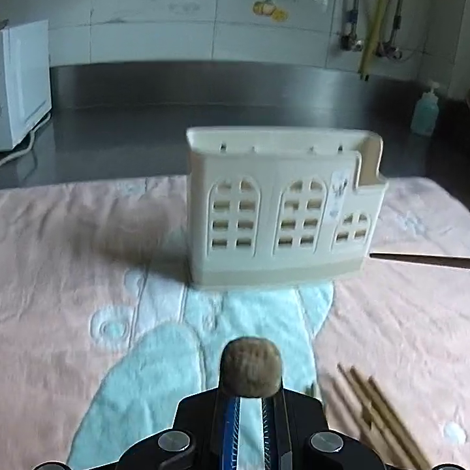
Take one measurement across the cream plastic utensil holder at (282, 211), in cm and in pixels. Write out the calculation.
Physical size ≈ 15.9 cm
Edges: (286, 127), (287, 287)
Size in pixels = √((287 − 286)² + (287 − 127)²) = 160 px
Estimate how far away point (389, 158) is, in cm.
82.3
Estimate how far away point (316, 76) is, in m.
1.07
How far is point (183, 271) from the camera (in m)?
0.41
